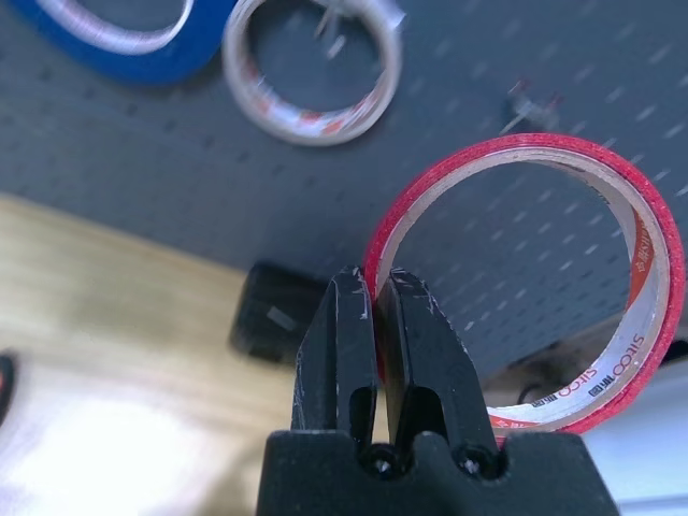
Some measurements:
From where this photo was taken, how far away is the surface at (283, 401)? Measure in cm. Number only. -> 37
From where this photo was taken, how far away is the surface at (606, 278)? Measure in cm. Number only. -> 36
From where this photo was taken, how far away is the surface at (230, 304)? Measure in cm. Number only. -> 39
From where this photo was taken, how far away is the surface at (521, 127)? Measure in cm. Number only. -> 25
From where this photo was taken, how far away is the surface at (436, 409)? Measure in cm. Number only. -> 8
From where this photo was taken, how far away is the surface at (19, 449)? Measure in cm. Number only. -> 28
